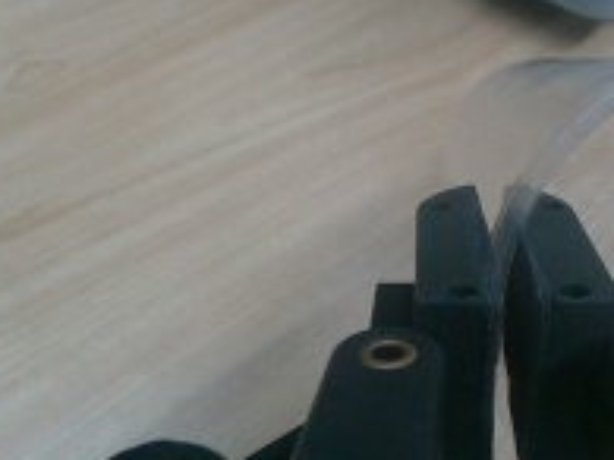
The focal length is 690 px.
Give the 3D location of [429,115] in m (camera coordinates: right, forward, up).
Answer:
(0.045, 0.245, 0.042)

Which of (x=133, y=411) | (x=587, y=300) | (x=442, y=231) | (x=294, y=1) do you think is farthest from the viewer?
(x=294, y=1)

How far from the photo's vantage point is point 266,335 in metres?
0.199

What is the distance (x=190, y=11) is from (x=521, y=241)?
21.6 cm

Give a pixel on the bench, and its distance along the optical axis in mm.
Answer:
[73,130], 243 mm

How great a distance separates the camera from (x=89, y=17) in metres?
0.275

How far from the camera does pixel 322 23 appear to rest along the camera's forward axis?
0.273 m

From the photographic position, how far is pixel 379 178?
229mm

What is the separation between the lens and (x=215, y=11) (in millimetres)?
277

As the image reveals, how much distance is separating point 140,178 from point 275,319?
0.068 m

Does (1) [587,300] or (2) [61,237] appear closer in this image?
(1) [587,300]

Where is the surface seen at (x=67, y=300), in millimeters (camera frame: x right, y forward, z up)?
(-66, 207, -20)

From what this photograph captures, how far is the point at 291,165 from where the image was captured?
233 millimetres

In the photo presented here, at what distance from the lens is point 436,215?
108 millimetres

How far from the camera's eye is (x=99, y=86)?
254mm

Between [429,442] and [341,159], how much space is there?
18.0 cm

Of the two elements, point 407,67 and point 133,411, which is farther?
point 407,67

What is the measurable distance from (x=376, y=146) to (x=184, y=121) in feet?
0.217
